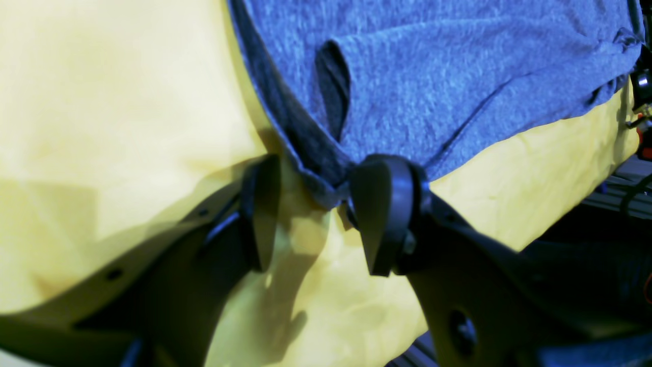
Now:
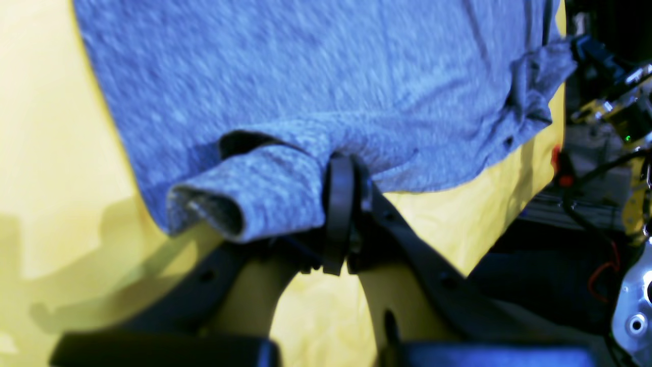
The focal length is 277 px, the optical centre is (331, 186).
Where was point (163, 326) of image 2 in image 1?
on the gripper
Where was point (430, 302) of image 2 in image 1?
on the gripper
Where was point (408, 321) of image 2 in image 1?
on the gripper
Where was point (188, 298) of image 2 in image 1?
on the gripper
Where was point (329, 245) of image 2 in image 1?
on the gripper
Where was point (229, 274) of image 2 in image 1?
on the gripper
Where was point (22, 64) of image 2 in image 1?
out of view
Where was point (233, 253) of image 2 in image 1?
on the gripper
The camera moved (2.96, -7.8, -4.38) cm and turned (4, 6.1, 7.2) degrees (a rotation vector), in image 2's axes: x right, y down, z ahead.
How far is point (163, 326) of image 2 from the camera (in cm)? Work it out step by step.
Match in image 1: it moves with the camera, so can't triangulate
Estimated depth ≈ 5.0 cm
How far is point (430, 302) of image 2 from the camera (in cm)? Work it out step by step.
Match in image 1: it moves with the camera, so can't triangulate
Estimated depth ≈ 5.8 cm
